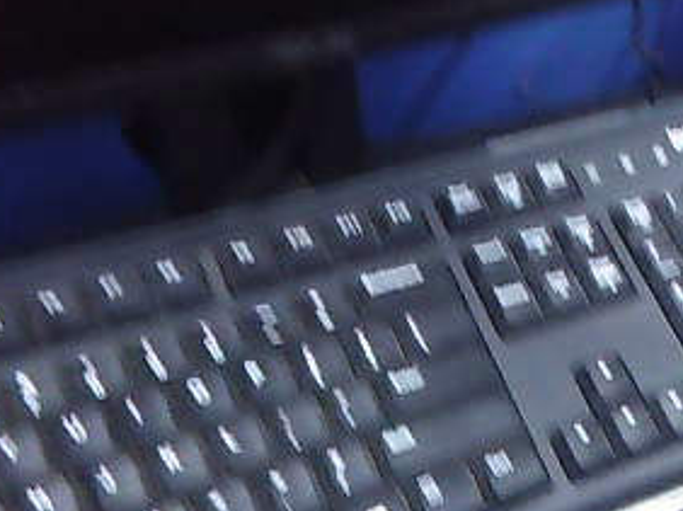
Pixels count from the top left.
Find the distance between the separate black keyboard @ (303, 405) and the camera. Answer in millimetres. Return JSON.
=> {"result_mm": 353}
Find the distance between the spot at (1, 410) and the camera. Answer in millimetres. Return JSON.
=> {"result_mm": 349}
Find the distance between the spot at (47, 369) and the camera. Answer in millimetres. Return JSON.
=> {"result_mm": 357}
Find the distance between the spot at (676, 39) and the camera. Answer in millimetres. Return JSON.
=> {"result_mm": 588}
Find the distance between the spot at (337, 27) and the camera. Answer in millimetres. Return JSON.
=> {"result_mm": 341}
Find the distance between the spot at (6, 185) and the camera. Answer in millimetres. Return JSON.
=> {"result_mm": 465}
